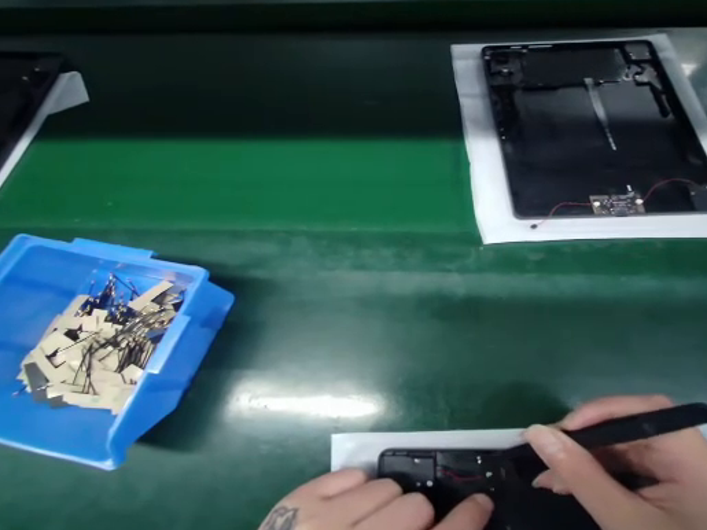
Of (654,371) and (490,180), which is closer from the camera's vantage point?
(654,371)

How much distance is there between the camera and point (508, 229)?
0.307 metres

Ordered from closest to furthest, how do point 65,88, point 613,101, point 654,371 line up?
point 654,371, point 613,101, point 65,88

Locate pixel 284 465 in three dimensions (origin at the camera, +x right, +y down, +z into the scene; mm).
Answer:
(-39, 150, 261)

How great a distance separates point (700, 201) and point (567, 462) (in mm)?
266

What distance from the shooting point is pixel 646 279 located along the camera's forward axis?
11.10 inches

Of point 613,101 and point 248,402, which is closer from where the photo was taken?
point 248,402

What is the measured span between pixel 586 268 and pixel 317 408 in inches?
8.42

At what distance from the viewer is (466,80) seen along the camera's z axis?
37.6 cm

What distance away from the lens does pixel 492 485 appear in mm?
240

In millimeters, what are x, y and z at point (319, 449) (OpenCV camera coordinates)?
(-19, 140, 262)

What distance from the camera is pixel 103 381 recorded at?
278 millimetres

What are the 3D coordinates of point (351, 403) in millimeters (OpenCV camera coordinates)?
(0, 110, 270)

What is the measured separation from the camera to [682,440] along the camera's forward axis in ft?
0.557

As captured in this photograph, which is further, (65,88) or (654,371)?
(65,88)

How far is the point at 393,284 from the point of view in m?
0.300

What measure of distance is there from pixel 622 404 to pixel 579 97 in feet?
1.094

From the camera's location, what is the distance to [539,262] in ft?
0.966

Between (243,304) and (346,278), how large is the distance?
2.91 inches

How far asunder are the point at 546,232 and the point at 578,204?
0.044m

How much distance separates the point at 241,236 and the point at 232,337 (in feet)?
0.313

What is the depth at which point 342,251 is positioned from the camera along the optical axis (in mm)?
315

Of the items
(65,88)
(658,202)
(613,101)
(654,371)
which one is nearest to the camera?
(654,371)
